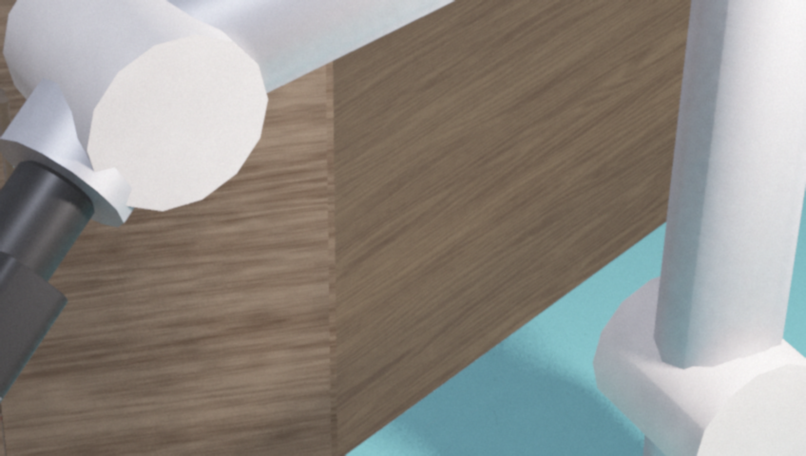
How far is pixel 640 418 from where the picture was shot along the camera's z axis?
1.538 m

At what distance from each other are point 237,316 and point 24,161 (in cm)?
118.0

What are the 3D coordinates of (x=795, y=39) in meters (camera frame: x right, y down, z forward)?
(0.213, -0.102, 1.374)

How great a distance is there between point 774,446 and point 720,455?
41 mm

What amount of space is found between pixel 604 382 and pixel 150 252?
93.0 centimetres

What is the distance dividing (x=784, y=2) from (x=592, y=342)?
52.1 cm

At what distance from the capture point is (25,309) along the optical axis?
1.247 metres

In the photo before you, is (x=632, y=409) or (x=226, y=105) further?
(x=632, y=409)

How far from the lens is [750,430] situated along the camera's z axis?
4.923ft

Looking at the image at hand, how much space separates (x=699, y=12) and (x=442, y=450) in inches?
17.97

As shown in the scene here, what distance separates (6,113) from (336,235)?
0.916m

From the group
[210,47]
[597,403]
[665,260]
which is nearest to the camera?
[210,47]

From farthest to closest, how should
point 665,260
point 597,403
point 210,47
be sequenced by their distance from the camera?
1. point 597,403
2. point 665,260
3. point 210,47

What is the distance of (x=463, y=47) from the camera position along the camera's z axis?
3493mm

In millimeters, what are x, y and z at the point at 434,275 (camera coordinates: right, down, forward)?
(38, 58, 3050)

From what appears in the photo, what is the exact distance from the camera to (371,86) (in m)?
3.407

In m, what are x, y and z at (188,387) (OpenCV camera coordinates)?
(-0.213, 0.158, 2.517)

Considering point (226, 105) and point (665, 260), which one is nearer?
point (226, 105)

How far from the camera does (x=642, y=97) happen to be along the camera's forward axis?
3.389 metres

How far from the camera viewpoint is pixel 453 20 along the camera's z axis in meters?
3.555

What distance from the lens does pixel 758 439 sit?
1.509m

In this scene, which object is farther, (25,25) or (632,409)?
(632,409)

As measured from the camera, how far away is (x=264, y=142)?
2.376m
